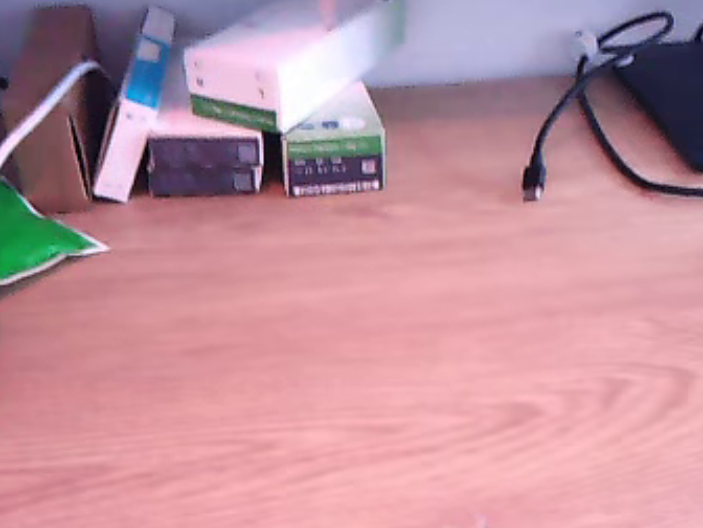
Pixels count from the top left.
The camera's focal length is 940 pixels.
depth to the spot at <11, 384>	0.352 m
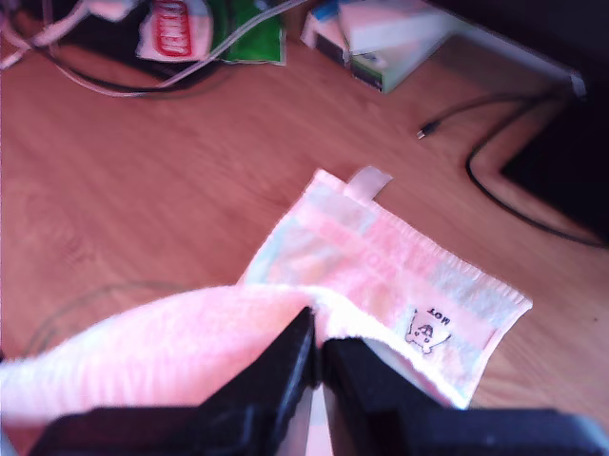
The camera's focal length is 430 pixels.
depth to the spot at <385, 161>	0.458 m
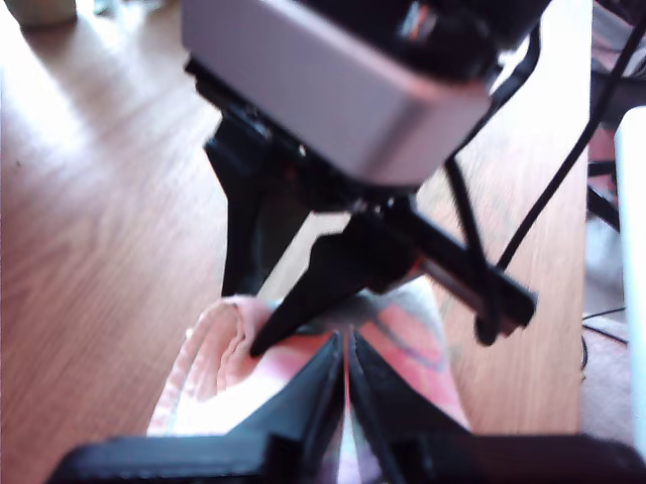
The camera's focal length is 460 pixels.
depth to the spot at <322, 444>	0.090 m
